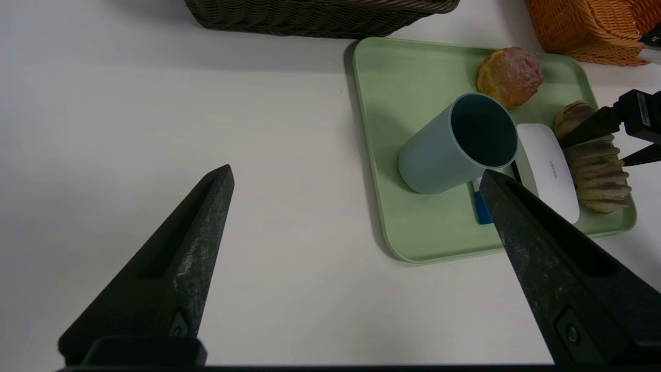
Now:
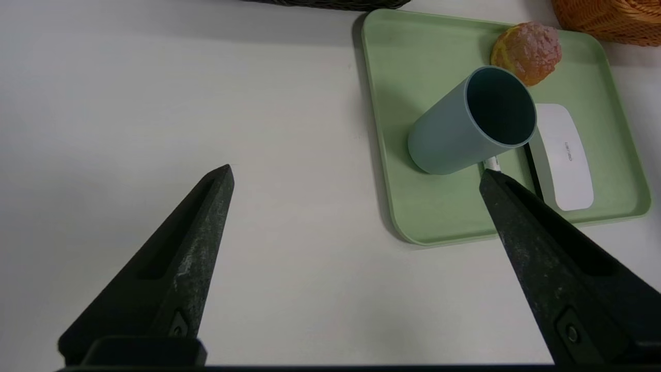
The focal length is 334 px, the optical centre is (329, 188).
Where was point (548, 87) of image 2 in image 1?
[532, 108]
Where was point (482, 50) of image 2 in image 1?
[468, 73]
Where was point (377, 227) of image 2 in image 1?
[370, 246]
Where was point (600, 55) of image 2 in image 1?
[581, 76]
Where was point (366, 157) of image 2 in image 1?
[359, 178]
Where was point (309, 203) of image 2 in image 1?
[303, 224]
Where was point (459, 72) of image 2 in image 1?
[447, 94]
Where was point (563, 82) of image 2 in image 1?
[547, 102]
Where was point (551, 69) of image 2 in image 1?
[534, 91]
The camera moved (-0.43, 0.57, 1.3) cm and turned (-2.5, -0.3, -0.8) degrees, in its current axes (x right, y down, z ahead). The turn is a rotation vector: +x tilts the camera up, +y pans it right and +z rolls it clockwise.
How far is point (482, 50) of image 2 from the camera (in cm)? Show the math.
Same point in image 1: (468, 73)
Lens distortion: small
Without the rotation = (468, 73) rotated by (2.5, 0.3, 0.8) degrees = (474, 58)
Parallax in x = 474 - 482 = -8 px, too small to triangulate
Estimated depth ≈ 42.3 cm
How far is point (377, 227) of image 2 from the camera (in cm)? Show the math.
Same point in image 1: (370, 246)
Lens distortion: small
Without the rotation = (370, 246) rotated by (2.5, 0.3, 0.8) degrees = (371, 232)
Parallax in x = 371 - 377 = -6 px, too small to triangulate
Estimated depth ≈ 32.5 cm
